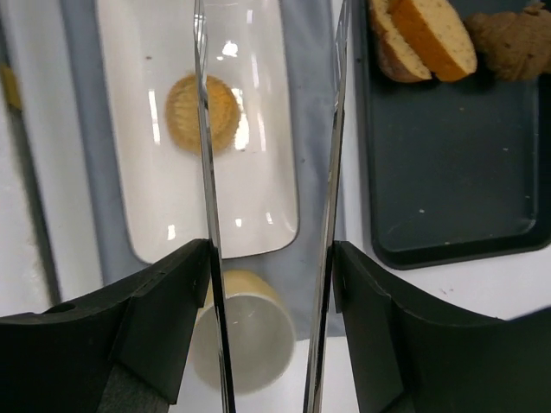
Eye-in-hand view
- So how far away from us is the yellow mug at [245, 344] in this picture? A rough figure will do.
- About 29 centimeters
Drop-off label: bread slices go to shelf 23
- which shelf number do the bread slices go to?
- The bread slices go to shelf 23.
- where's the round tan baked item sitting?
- It's on the white rectangular plate.
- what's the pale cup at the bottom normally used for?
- It's normally used for holding drinks.
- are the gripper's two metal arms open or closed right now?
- open
